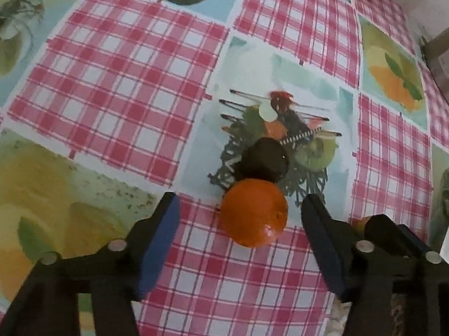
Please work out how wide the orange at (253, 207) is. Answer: 0.034 metres
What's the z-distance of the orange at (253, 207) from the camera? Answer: 0.112 metres
